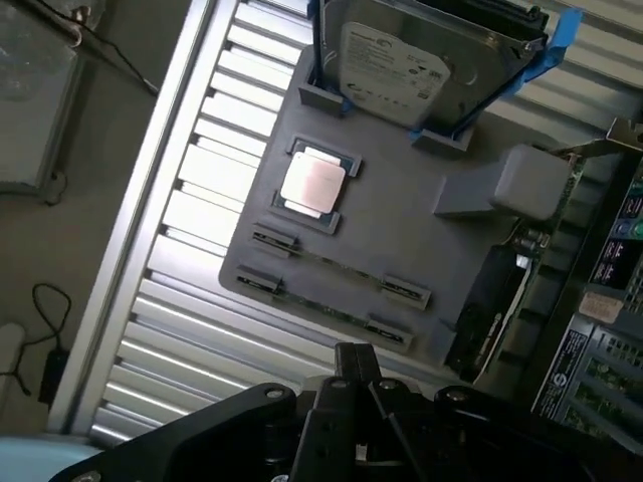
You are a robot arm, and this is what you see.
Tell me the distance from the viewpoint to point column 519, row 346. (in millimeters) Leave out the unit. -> 327
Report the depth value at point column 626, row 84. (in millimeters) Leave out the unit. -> 314
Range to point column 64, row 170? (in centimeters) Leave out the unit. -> 119.2
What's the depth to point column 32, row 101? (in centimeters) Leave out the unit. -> 105.1
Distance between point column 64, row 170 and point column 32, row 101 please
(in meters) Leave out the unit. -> 0.211
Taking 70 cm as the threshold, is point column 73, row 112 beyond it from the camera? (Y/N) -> Y
